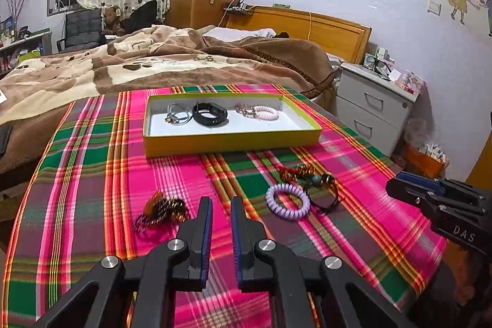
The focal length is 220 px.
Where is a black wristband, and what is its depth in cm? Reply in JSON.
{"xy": [219, 112], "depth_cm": 38.9}
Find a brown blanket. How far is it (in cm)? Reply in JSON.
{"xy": [155, 57], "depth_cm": 103.9}
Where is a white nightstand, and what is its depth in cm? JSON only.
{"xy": [371, 105], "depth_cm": 81.2}
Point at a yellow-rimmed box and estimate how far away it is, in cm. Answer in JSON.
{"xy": [260, 138], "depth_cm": 30.9}
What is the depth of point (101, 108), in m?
0.395
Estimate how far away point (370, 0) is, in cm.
91.6
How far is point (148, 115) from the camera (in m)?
0.355
